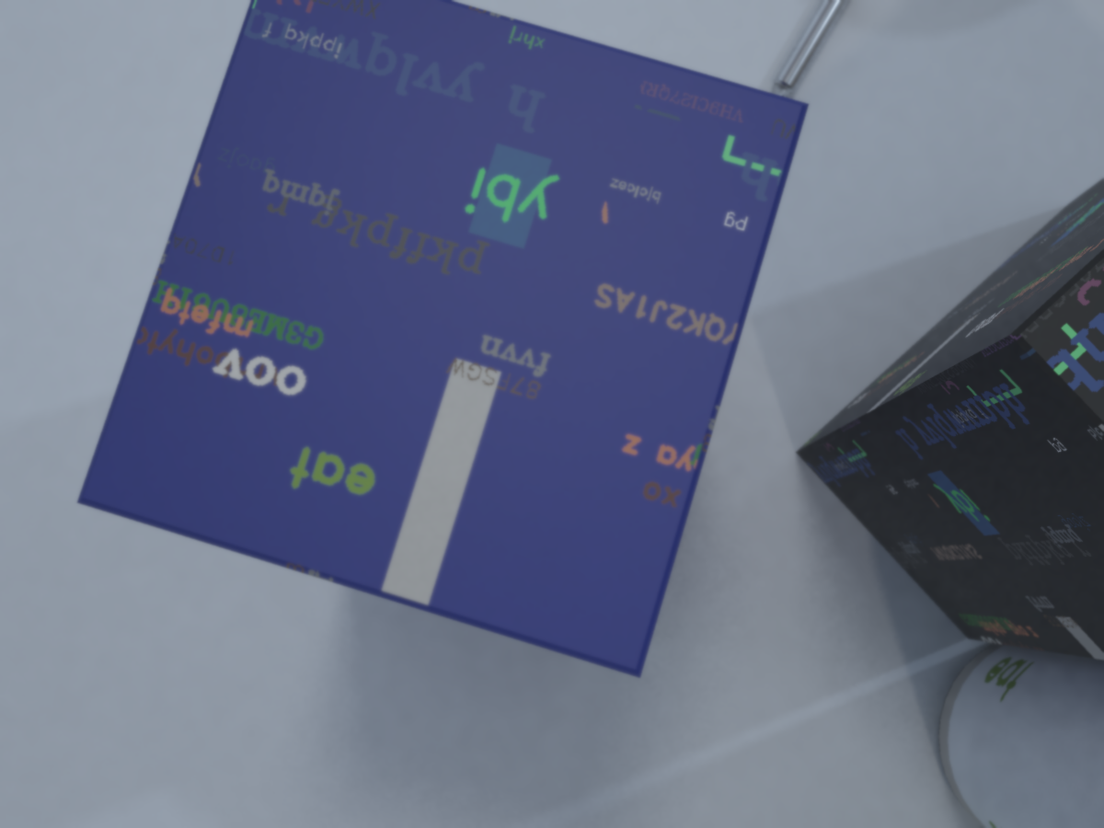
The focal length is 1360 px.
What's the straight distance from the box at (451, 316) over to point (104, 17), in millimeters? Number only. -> 256
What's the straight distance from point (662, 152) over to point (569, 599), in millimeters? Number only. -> 52
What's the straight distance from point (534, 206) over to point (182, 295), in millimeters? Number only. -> 42
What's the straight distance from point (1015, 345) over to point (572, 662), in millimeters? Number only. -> 187
